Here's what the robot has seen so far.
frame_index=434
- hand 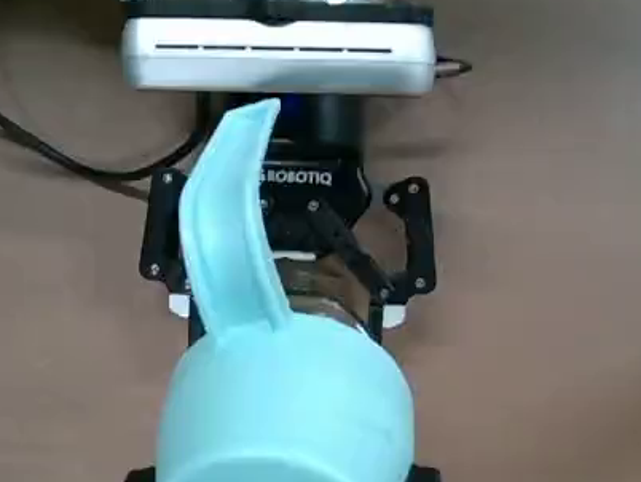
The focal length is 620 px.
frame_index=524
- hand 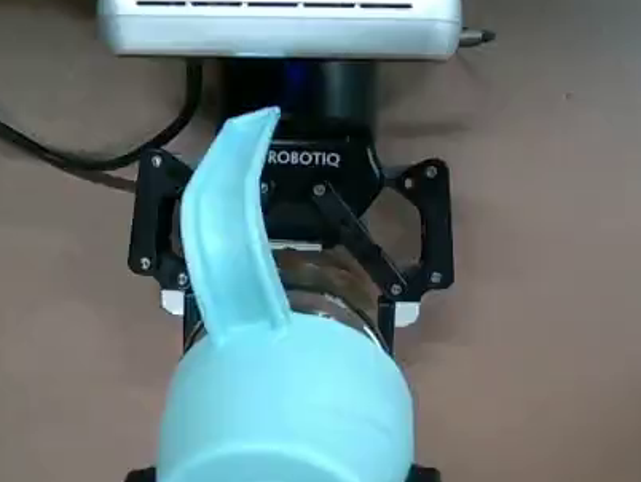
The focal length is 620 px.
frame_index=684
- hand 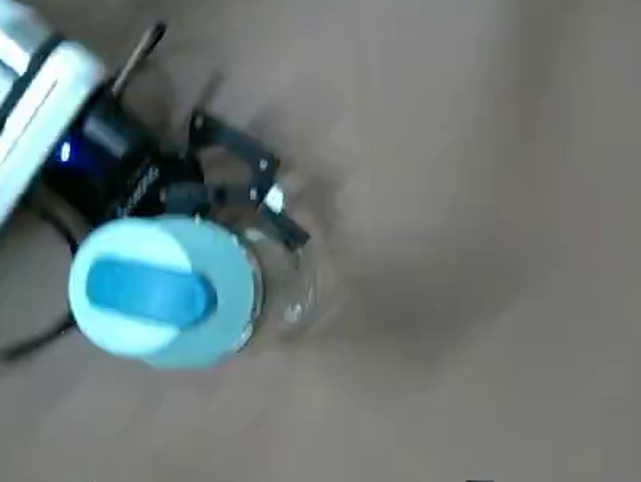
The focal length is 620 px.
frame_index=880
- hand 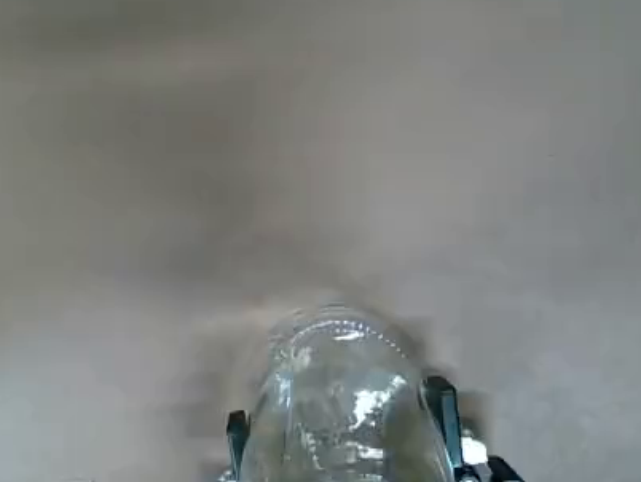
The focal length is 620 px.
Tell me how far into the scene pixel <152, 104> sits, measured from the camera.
0.285 metres.

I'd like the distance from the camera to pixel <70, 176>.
0.292 metres.

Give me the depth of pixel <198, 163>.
0.289 metres.

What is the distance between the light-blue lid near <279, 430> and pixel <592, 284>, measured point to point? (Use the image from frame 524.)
0.279 metres.

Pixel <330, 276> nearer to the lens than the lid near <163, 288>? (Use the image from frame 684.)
Nope.

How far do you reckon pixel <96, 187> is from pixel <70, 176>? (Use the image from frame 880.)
0.013 metres.

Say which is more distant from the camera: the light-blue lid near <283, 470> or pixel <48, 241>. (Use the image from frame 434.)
Pixel <48, 241>.

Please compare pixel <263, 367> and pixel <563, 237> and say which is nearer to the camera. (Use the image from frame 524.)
Pixel <263, 367>.

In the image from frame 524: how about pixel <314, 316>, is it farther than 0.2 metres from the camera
Nope.

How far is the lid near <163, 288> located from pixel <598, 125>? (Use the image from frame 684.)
0.333 metres.

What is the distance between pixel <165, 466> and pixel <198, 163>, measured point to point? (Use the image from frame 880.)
0.161 metres.

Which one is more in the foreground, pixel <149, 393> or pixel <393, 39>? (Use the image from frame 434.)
Pixel <393, 39>.

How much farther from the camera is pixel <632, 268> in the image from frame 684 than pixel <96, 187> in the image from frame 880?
0.128 metres.

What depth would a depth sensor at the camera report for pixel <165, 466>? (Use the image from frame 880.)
0.321 metres.

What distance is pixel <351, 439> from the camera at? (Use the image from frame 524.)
0.129 metres.

